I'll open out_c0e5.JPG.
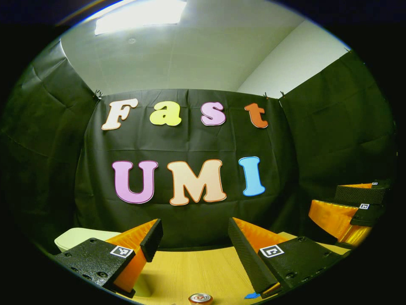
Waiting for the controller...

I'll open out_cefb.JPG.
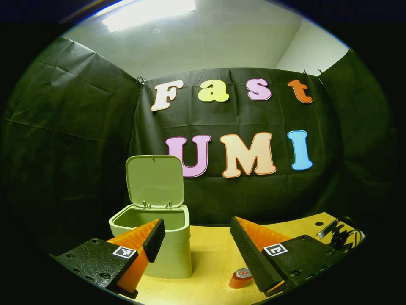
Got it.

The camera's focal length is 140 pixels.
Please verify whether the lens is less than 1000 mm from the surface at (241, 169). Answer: Yep.
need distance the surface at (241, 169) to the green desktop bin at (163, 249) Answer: About 652 mm.
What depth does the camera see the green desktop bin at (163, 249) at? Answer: About 223 mm.
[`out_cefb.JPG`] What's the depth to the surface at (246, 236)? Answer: About 90 mm.
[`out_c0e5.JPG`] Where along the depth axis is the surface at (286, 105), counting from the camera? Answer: About 942 mm.
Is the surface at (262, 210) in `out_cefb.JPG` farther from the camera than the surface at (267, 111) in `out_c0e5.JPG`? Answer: Nope.
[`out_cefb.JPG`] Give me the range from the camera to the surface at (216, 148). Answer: About 818 mm.
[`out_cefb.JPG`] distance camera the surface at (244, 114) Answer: About 814 mm.
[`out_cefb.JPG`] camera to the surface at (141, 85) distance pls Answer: About 1012 mm.
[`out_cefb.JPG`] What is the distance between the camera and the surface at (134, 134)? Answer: About 959 mm.
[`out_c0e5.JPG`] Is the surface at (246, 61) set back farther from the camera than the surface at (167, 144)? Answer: Yep.
